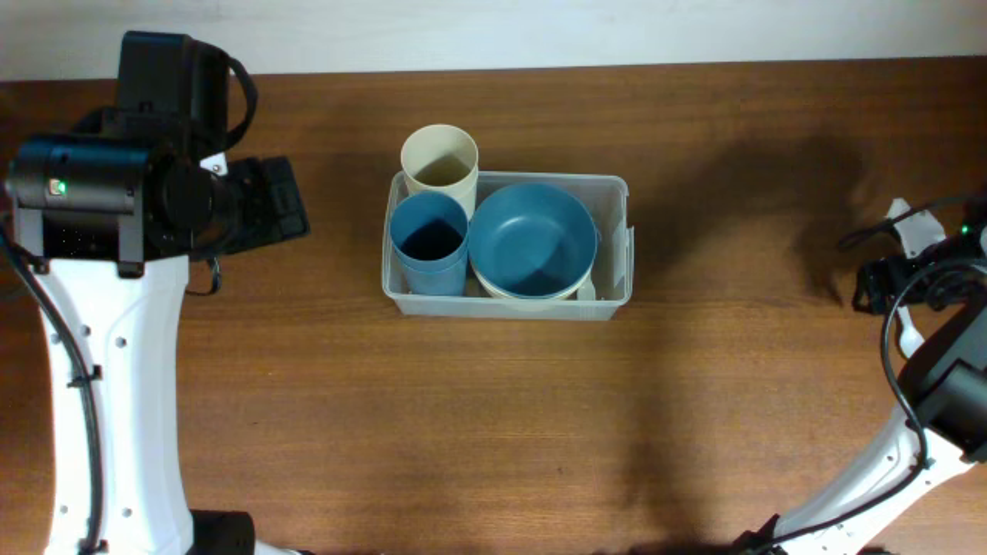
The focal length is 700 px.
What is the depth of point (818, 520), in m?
0.649
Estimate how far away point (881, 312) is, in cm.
86.4
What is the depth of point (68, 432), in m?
0.369
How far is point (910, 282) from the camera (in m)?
0.850
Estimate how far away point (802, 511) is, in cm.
68.2
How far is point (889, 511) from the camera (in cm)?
61.3
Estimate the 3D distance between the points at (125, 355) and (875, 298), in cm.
82.9
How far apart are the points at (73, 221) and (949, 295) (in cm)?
90.2
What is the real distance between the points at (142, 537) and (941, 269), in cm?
83.8
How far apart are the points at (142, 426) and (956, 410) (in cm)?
58.4
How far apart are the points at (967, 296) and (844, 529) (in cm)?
38.7
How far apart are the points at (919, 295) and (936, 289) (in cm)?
2.1
